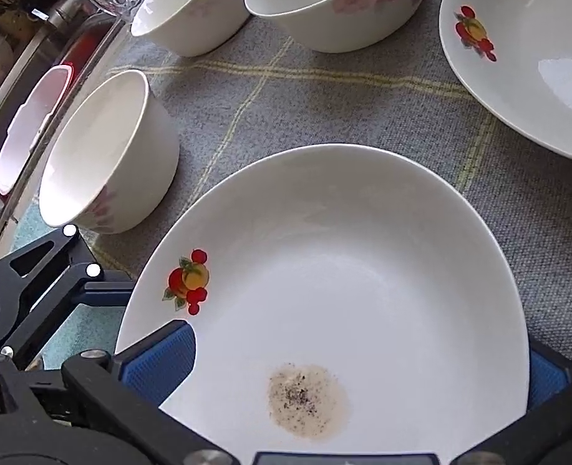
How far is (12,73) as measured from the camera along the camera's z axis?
967 mm

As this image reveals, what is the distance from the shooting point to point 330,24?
0.215 m

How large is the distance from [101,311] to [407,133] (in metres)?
0.226

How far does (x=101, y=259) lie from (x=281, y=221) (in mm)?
173

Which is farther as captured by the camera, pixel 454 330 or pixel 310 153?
pixel 310 153

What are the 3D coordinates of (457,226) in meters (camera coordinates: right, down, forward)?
(0.051, -0.002, 0.132)

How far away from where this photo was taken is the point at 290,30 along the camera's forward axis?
0.764 ft

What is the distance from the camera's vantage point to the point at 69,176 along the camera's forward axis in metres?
0.305

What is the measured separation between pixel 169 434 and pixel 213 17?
0.975 feet

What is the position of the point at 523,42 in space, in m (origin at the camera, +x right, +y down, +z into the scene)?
(0.109, -0.090, 0.185)

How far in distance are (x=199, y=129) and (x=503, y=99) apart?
8.21 inches

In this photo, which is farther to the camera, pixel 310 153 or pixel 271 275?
pixel 271 275

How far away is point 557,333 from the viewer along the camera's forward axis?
139 millimetres

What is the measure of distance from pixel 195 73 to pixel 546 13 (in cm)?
25.6

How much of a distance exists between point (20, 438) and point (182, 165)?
0.259m

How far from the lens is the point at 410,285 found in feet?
0.545

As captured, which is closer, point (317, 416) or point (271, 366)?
point (317, 416)

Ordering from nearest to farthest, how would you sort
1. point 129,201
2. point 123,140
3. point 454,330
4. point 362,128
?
point 454,330
point 362,128
point 129,201
point 123,140

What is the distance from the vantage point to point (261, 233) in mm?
209

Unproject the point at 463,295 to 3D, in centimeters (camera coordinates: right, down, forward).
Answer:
(5.3, 1.9, 13.2)

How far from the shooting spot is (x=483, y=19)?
188 millimetres

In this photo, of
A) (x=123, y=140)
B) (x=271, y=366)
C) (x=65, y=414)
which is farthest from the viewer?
(x=123, y=140)

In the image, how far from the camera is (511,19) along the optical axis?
0.189 meters
